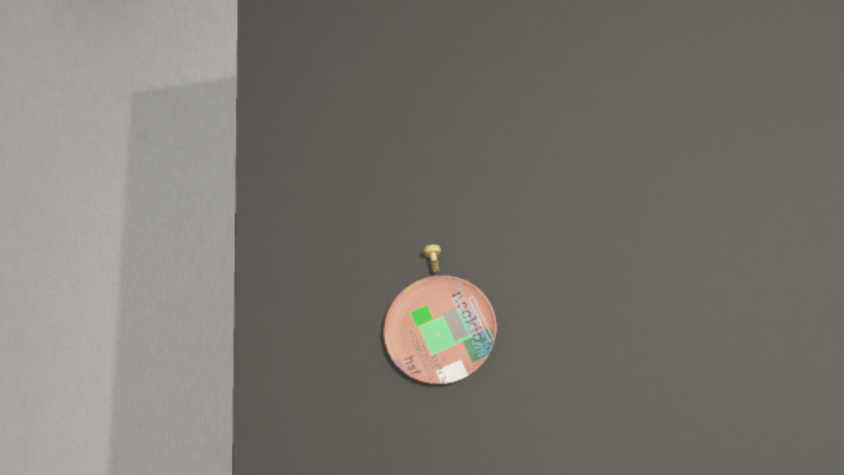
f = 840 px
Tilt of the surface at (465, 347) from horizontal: 0°
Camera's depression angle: 65°
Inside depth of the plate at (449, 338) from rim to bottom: 0.8 cm
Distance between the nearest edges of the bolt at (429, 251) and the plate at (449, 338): 0.6 cm
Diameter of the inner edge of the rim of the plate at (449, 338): 12.8 cm
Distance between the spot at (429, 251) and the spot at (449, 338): 10.8 cm
